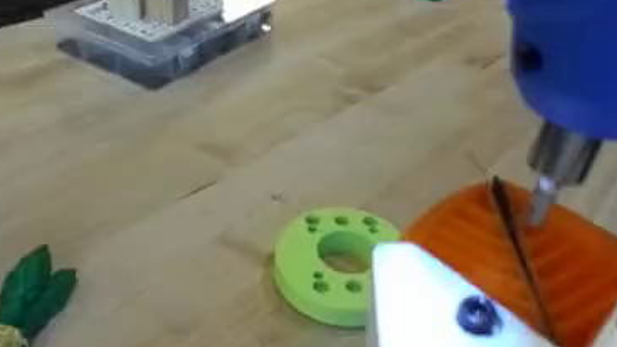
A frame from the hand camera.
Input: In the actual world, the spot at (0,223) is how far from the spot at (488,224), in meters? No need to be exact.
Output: That's roughly 0.33 m.
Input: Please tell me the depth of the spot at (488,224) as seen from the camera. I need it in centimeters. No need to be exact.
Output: That's 14 cm.
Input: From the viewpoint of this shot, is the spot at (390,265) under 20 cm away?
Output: Yes
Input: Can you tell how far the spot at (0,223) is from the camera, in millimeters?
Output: About 382 mm.
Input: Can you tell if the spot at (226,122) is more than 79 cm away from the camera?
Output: No
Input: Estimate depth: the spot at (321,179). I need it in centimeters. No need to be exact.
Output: It's about 45 cm away.
